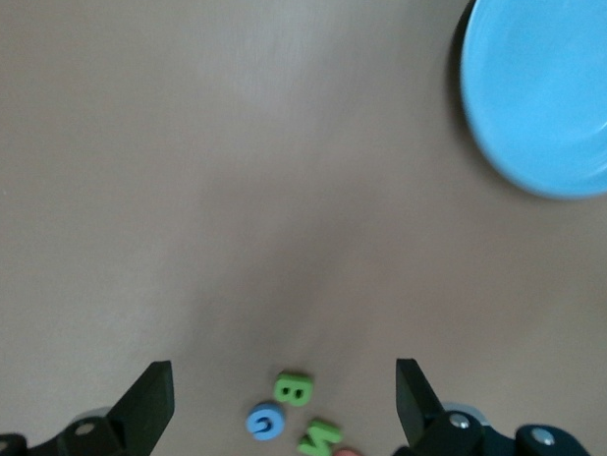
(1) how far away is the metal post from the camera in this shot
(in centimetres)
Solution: I'd need a view that shows the metal post, and this one doesn't.
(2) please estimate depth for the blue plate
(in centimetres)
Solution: 28.6 centimetres
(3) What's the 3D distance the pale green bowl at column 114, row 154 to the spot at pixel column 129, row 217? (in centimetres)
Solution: I don't see a pale green bowl.
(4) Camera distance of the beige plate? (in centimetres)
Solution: I can't find the beige plate in this picture.
